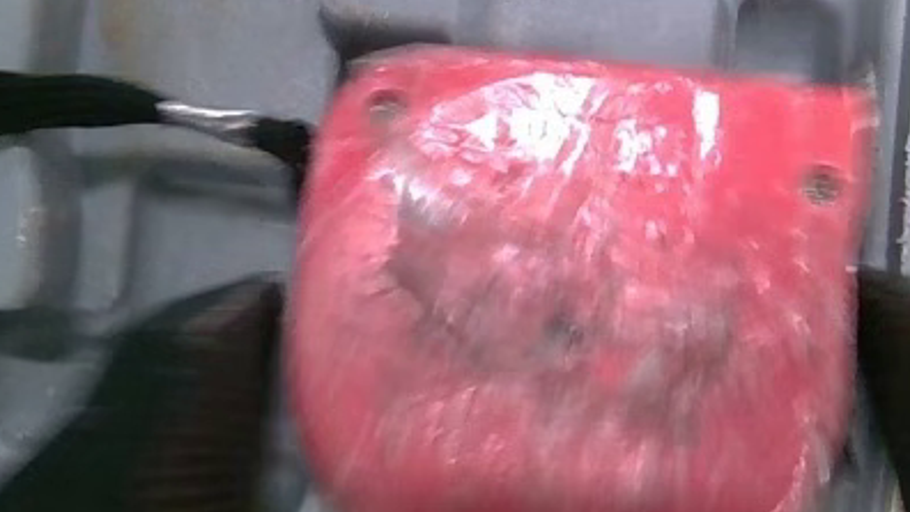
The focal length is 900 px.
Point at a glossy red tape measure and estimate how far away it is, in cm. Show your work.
Position in the image: (568, 340)
Opposite edges: (289, 315), (850, 368)
Size in the image = sqrt((850 - 289)^2 + (368 - 315)^2) = 563 px
True size: about 5.5 cm
Distance = focal length * true size / size in the image = 900 * 5.5 / 563 = 8.8 cm
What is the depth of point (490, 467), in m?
0.083
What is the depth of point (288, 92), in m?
0.107
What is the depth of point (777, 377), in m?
0.086
